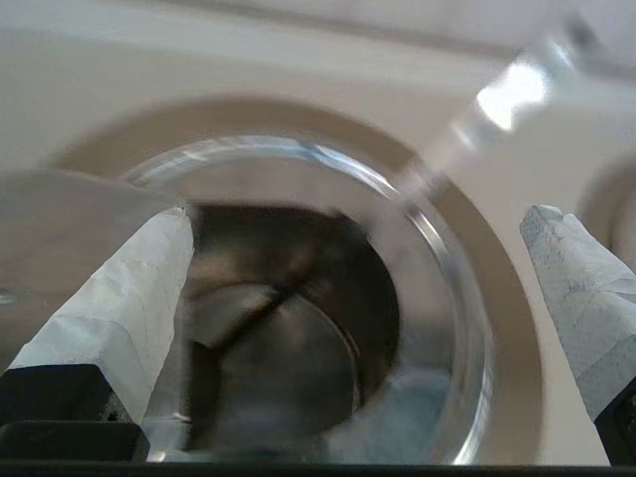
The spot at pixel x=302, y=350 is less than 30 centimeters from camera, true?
yes
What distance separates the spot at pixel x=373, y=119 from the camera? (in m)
0.317 meters
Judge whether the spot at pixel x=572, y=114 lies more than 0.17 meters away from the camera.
yes
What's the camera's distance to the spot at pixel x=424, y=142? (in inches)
12.4 inches
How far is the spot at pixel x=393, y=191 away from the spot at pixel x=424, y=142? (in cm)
5.6 centimeters
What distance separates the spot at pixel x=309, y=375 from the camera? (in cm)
22.6 centimeters
